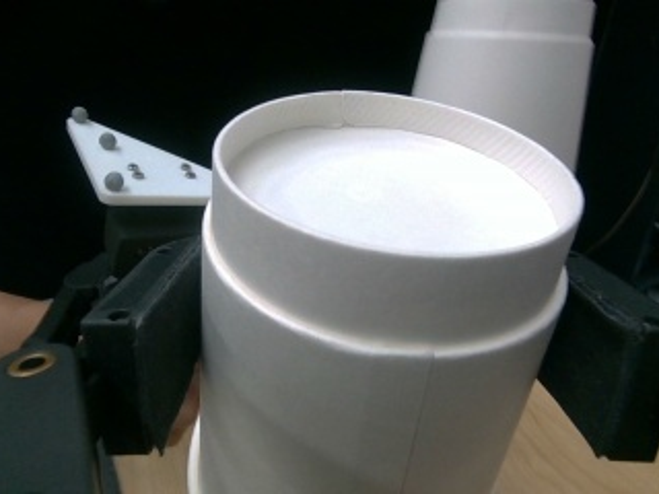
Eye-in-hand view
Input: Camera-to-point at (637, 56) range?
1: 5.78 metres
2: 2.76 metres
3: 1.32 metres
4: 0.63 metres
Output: 3
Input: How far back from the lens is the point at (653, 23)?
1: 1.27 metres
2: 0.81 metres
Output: 1
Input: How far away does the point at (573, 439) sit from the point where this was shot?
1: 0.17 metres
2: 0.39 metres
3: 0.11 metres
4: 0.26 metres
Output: 2
